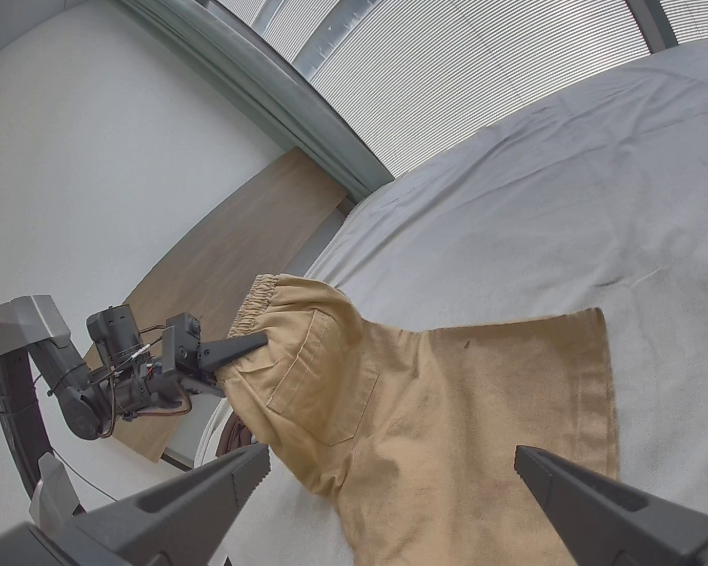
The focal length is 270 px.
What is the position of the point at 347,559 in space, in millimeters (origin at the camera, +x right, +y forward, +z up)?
(-16, 175, -263)

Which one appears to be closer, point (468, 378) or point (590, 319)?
point (590, 319)

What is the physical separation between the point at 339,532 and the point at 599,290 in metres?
0.357

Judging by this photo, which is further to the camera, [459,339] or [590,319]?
[459,339]

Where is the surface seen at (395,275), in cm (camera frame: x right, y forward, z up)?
(8.1, 52.3, 1.5)

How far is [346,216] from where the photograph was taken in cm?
146.8

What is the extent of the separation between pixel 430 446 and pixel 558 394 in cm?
12.1

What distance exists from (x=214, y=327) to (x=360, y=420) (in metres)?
0.841

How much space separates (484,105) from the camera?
941 mm

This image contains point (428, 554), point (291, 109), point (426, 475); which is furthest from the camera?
point (291, 109)

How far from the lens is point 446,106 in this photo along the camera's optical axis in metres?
1.025

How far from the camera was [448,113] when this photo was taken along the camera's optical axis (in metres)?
1.041

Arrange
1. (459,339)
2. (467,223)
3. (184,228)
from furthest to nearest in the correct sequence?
(184,228) > (467,223) > (459,339)

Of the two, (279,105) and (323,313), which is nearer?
(323,313)

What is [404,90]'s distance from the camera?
3.463 feet

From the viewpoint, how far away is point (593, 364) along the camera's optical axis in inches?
5.56

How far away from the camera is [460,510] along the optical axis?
0.149 meters

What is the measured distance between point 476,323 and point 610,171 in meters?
0.302

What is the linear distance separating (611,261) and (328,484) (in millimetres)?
374

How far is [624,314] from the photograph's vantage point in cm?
14.9

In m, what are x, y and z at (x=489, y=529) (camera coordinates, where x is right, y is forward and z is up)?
(0.092, 0.124, -0.173)

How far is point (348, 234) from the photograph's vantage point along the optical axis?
1.088 m

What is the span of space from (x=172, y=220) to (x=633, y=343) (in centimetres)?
131.7
